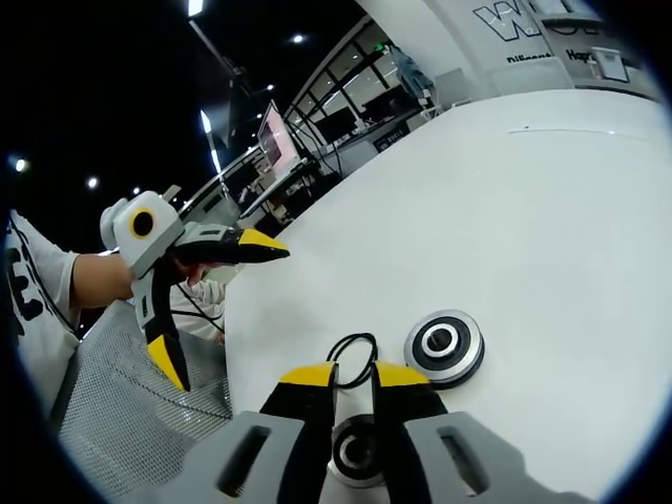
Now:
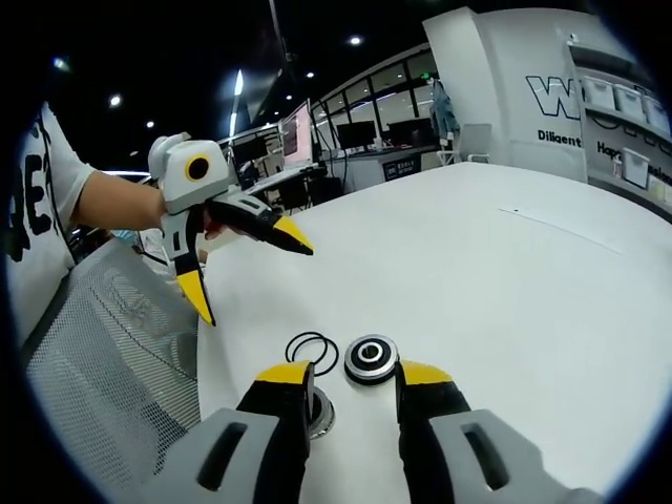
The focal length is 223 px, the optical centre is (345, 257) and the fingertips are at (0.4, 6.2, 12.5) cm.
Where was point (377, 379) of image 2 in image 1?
[461, 377]
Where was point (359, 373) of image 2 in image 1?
[433, 376]
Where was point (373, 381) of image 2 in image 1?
[454, 382]
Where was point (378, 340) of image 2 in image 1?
[445, 319]
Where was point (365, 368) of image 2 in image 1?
[438, 366]
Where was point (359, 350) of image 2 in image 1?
[422, 341]
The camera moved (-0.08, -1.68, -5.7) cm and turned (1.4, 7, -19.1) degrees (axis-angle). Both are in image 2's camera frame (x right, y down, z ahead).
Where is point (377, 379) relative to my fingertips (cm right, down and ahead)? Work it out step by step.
Match in image 1: (461, 377)
Lens distortion: too large to triangulate
Depth ≈ 14.6 cm
Right of the camera ≈ 2.4 cm
Down from the camera ≈ 9.0 cm
From the fingertips = (right, down, depth) − fingertips = (2.4, 9.0, 14.6) − (0.4, 6.2, 12.5) = (2.0, 2.8, 2.1) cm
If I closed now, would that point be between the fingertips? no
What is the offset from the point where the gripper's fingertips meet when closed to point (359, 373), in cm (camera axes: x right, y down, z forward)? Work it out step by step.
Match in image 1: (433, 376)
Lens distortion: too large to triangulate
Depth ≈ 14.9 cm
Right of the camera ≈ 1.0 cm
Down from the camera ≈ 8.6 cm
From the fingertips = (right, down, depth) − fingertips = (1.0, 8.6, 14.9) − (0.4, 6.2, 12.5) = (0.6, 2.4, 2.4) cm
If I closed now, would that point be between the fingertips? no
